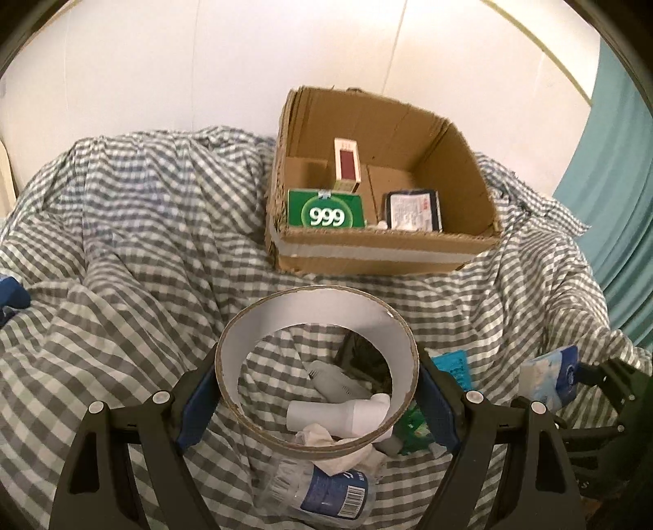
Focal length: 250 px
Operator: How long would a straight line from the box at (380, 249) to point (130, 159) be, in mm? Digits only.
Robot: 364
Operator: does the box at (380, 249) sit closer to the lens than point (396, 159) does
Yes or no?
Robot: yes
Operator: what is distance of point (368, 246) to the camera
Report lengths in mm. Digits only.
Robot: 228
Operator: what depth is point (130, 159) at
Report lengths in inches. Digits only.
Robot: 10.1
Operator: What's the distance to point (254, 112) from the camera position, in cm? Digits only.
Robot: 41.2
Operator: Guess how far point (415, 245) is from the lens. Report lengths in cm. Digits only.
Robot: 23.2
